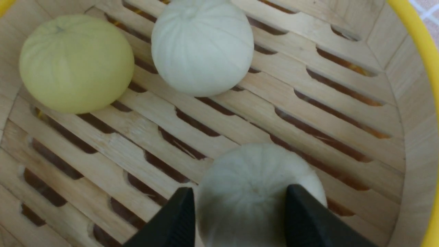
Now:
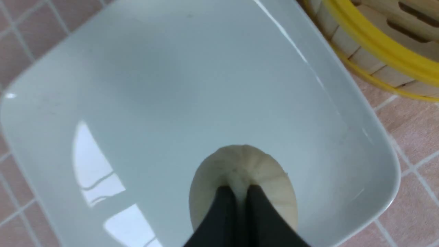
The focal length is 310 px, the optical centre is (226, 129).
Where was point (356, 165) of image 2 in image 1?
out of view
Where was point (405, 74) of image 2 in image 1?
out of view
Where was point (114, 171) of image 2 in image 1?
out of view
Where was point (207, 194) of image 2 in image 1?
moved
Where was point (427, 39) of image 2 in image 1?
out of view
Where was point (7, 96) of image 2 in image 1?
out of view
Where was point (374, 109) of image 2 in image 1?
out of view
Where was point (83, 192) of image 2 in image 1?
out of view
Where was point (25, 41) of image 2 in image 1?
out of view
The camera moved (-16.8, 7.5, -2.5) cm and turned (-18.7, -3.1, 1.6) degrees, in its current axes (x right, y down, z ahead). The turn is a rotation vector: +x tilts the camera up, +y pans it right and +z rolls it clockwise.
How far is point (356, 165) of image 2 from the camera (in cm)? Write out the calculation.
Match in image 1: out of view, so can't triangulate
Estimated depth ≈ 21.8 cm
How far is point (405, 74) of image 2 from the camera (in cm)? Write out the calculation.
Match in image 1: out of view, so can't triangulate
Estimated depth ≈ 18.1 cm
